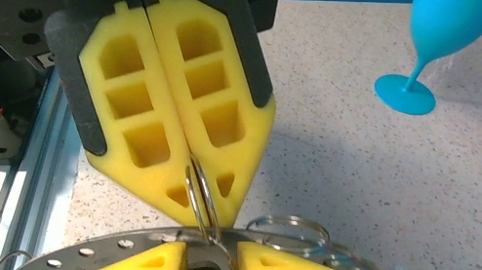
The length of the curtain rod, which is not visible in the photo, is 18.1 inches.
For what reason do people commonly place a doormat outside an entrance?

People commonly place a doormat outside an entrance so that visitors may wipe dirt and moisture from their shoes.

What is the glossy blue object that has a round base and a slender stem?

It is a goblet.

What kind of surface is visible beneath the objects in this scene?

A pale, speckled countertop

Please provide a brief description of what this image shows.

The image shows yellow gripper fingers with rectangular hollows holding a thin metal ring above a speckled surface, with part of a blue goblet visible nearby.

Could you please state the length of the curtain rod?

The curtain rod is 18.1 inches long.

How much farther forward along the gripper's pointing direction is the blue goblet located at column 449, row 4 than the fingertips? Use cm. Roughly is fine.

30

